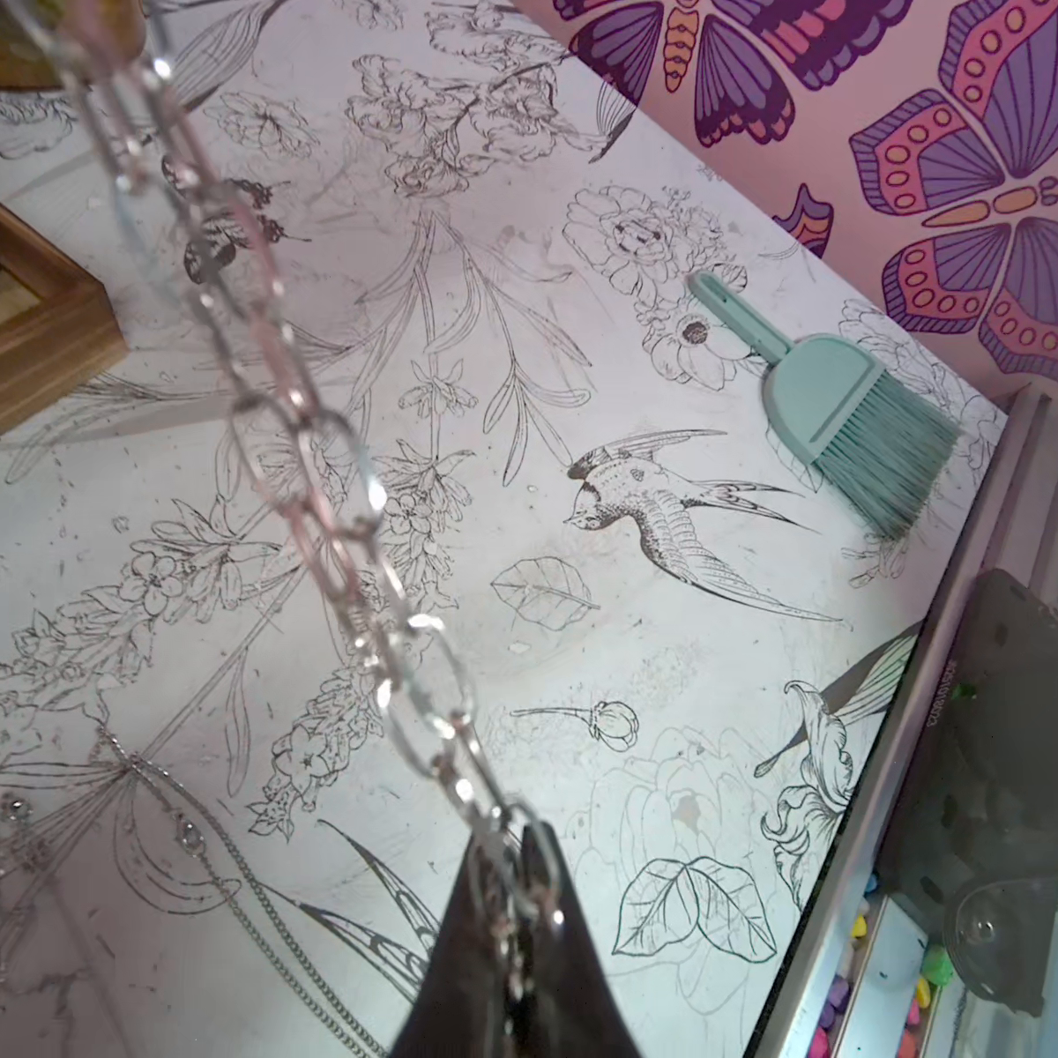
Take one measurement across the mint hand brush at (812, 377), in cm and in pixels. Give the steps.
Actual size: about 19.3 cm
Opposite edges: (703, 272), (929, 491)
Size in the image = sqrt((929 - 703)^2 + (491 - 272)^2) = 315 px
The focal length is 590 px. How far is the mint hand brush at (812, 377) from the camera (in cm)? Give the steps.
Depth = focal length * actual size / size in the image = 590 * 19.3 / 315 = 36.1 cm
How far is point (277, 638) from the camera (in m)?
0.227
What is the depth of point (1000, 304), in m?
0.449
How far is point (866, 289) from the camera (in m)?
0.503
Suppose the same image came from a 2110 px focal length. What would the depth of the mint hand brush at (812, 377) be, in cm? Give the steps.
Depth = focal length * actual size / size in the image = 2110 * 19.3 / 315 = 129.3 cm
